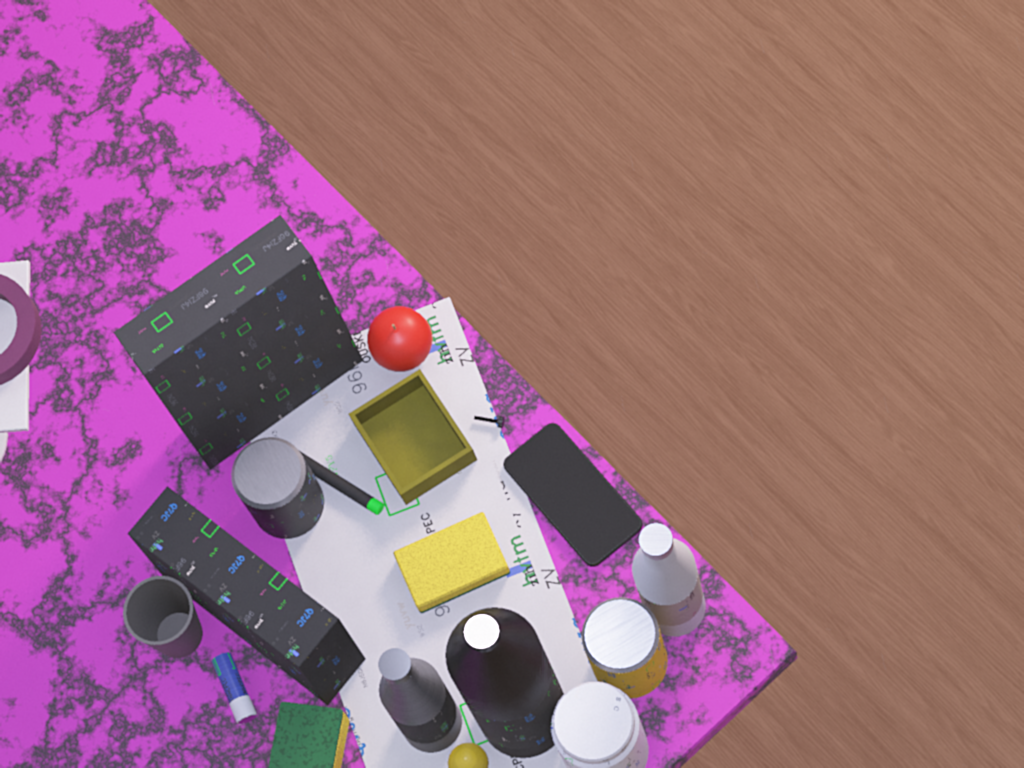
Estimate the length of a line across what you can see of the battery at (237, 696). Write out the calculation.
Actual size: about 7.4 cm
Edge pixels: (219, 654), (248, 721)
Apparent size = sqrt((248 - 219)^2 + (721 - 654)^2) = 73 px
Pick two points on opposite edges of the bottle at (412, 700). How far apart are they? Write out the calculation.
Actual size: about 5.9 cm
Edge pixels: (390, 715), (443, 682)
Apparent size = sqrt((443 - 390)^2 + (715 - 682)^2) = 62 px
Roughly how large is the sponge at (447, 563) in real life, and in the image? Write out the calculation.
Actual size: about 9.8 cm
Edge pixels: (406, 583), (496, 542)
Apparent size = sqrt((496 - 406)^2 + (583 - 542)^2) = 99 px
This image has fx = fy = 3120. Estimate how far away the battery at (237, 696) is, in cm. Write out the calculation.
Depth = focal length * actual size / apparent size = 3120 * 7.4 / 73 = 316.3 cm
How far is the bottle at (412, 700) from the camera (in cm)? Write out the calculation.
Depth = focal length * actual size / apparent size = 3120 * 5.9 / 62 = 296.9 cm
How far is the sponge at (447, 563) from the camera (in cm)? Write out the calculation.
Depth = focal length * actual size / apparent size = 3120 * 9.8 / 99 = 308.8 cm
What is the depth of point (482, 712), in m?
2.868
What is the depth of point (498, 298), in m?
4.152
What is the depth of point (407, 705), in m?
2.896
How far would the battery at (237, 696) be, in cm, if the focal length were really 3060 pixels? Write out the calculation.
Depth = focal length * actual size / apparent size = 3060 * 7.4 / 73 = 310.2 cm
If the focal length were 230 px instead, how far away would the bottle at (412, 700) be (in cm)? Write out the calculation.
Depth = focal length * actual size / apparent size = 230 * 5.9 / 62 = 21.9 cm
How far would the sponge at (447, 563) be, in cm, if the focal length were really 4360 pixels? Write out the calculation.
Depth = focal length * actual size / apparent size = 4360 * 9.8 / 99 = 431.6 cm
